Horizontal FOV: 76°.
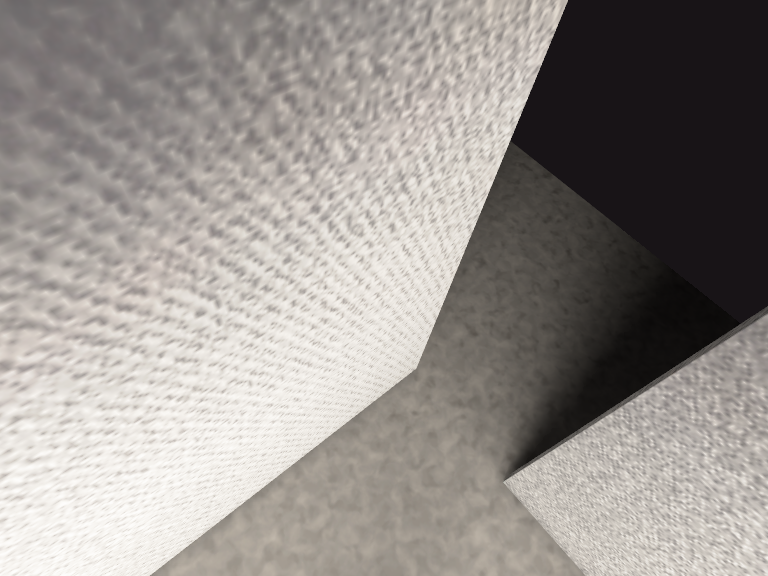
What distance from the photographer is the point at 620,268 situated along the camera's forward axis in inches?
82.57

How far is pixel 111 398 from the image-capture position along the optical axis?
61.9 cm

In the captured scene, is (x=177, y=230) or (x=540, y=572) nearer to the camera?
(x=177, y=230)

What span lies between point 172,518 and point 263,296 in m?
0.741

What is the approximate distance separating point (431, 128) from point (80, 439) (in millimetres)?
620

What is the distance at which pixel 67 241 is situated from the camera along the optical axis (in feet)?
1.354

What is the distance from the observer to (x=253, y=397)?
930 millimetres

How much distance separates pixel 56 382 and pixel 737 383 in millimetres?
898

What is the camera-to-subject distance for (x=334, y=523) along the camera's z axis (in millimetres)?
1459

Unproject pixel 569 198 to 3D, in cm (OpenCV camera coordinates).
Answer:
(86.5, -41.7, 228.9)

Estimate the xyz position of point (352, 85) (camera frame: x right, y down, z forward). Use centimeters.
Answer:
(-3.3, -20.9, 50.7)

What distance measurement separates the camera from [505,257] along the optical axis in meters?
2.063

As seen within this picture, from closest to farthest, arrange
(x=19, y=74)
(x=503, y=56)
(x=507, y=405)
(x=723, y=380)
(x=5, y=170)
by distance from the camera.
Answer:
(x=19, y=74), (x=5, y=170), (x=503, y=56), (x=723, y=380), (x=507, y=405)

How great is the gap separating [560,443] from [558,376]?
61.5 cm

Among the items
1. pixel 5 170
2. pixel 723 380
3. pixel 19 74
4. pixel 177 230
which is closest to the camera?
pixel 19 74

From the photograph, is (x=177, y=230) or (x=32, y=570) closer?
(x=177, y=230)

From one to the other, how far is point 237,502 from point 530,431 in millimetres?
965

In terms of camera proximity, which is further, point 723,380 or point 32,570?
point 32,570

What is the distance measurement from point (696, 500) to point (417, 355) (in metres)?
0.858

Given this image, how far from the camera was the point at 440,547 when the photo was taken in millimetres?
1455

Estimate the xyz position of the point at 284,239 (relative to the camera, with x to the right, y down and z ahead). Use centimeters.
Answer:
(-12.6, -6.2, 62.4)

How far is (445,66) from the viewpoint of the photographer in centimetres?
59.1

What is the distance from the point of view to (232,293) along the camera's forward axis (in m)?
0.633
